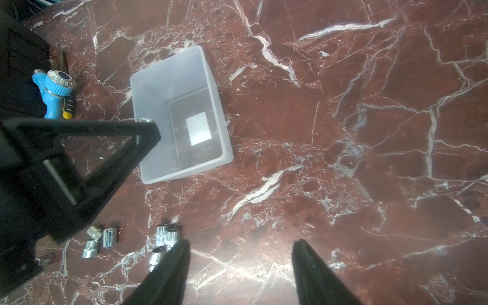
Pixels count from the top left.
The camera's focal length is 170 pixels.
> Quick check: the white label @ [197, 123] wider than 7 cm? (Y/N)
N.
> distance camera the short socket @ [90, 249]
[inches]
Around 11 in.
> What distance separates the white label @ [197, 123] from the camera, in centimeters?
Around 28 cm.
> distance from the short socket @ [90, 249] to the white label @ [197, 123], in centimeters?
Around 25 cm.
